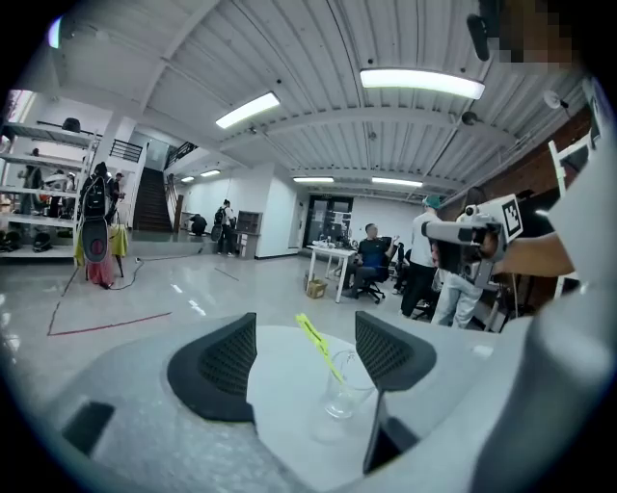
Operator: Depth-wise, how much farther is the point at (197, 163) than the point at (301, 301)?
Robot: ~1.61 meters
Operator: How far does the point at (245, 279) lie from the point of view of this shot?
Robot: ~2.47 meters
Operator: From where this photo was taken, how far away is the point at (325, 141)?
Robot: ~2.65 meters
Operator: Distance of the point at (245, 279) relative to the point at (325, 141)?
Robot: ~3.17 meters
